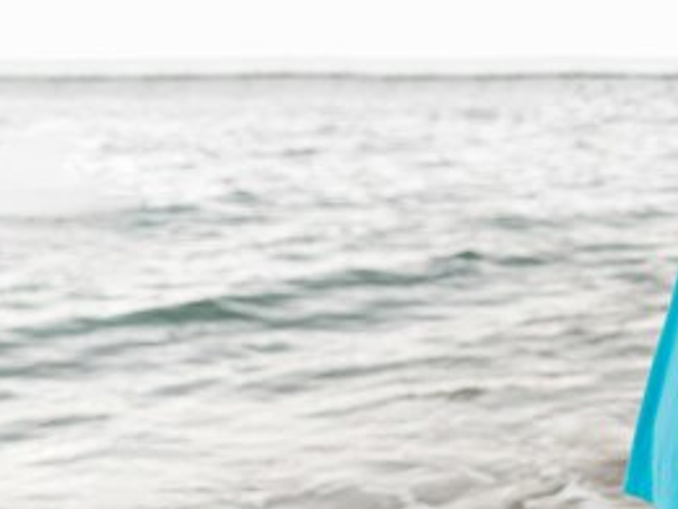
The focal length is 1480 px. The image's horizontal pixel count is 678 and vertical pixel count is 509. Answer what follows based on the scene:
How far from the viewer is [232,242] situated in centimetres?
1694

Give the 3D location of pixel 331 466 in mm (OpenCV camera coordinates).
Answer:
(-34, 1022, 7217)

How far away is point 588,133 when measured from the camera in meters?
39.1

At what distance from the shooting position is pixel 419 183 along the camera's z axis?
24.3 metres

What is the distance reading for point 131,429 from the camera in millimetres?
8417

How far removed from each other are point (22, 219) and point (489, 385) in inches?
451

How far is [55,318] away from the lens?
1228 centimetres

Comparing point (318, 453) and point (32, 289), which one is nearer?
point (318, 453)

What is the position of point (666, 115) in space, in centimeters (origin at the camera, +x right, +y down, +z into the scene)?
(1138, -484, 5059)

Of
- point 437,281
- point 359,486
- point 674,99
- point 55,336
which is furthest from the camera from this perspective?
point 674,99

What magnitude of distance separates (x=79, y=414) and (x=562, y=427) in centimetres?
295

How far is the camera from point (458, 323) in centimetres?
1164

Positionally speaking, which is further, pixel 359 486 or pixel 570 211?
pixel 570 211

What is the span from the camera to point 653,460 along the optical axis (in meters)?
2.60

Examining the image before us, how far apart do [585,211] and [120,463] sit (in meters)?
12.6

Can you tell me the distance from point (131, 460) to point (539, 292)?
610cm

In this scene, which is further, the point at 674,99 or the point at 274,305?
the point at 674,99

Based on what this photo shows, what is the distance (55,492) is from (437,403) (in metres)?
2.39

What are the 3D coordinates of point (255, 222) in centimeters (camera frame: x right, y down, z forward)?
(-105, -42, 1902)

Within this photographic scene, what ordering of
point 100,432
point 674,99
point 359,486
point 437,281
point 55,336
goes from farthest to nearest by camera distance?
point 674,99, point 437,281, point 55,336, point 100,432, point 359,486

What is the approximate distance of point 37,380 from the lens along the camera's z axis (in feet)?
33.0

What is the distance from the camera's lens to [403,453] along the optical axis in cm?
739

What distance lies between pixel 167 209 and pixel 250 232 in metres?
3.00
